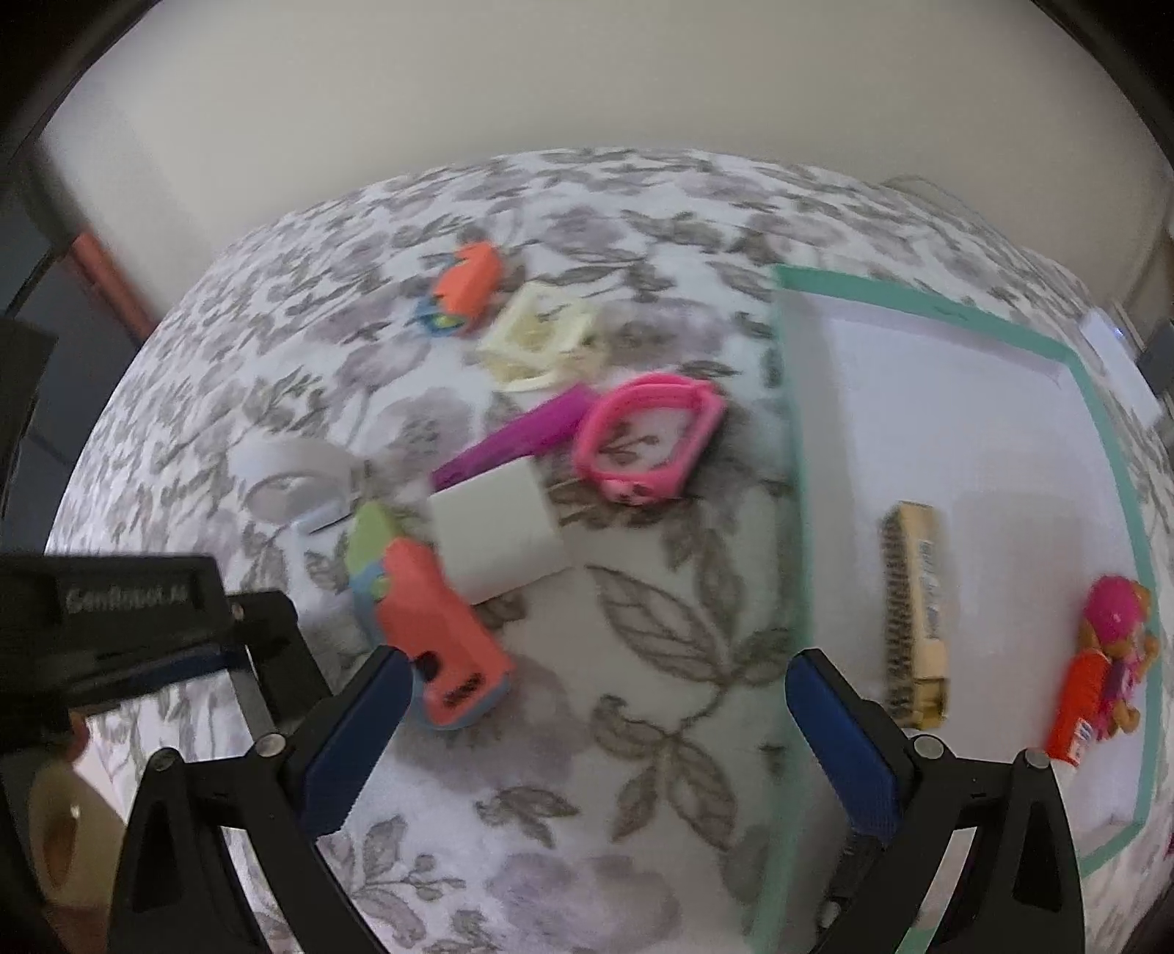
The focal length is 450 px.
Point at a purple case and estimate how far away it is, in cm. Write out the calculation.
Position in the image: (552, 422)
Opposite edges: (435, 489), (597, 398)
Size in pixels = √((597 − 435)² + (489 − 398)²) = 186 px
Real size ≈ 7.9 cm
Depth = focal length × real size ÷ size in pixels = 450 × 7.9 ÷ 186 = 19.1 cm
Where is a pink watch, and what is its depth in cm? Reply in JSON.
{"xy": [646, 392], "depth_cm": 18.6}
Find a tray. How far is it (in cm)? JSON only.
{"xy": [915, 395], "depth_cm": 17.9}
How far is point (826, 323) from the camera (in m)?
0.20
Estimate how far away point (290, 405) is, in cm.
23.6
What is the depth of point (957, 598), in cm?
13.8
